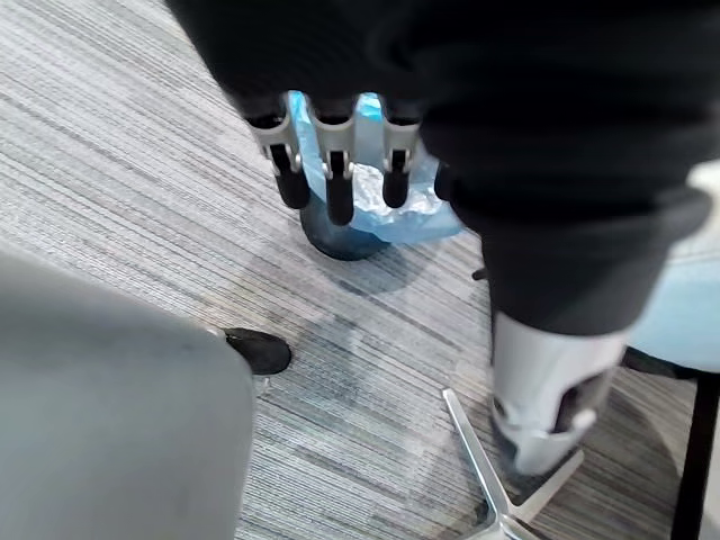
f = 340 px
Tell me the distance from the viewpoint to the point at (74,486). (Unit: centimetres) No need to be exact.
10cm

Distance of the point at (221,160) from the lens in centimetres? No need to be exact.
56cm

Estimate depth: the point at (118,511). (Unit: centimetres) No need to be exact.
12cm

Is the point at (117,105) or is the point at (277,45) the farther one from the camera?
the point at (117,105)

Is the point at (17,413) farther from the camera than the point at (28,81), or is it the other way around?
the point at (28,81)

